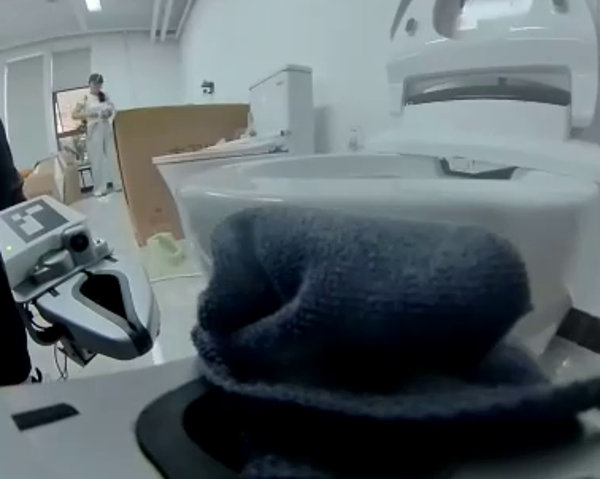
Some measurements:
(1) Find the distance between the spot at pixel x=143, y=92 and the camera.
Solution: 308.8 centimeters
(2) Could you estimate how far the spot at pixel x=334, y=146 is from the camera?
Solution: 92.1 centimeters
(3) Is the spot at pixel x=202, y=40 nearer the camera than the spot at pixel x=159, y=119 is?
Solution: no
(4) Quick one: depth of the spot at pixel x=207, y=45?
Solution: 197.5 centimeters
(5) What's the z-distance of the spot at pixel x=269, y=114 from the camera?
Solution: 88.7 centimeters
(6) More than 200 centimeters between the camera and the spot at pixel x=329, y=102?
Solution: no
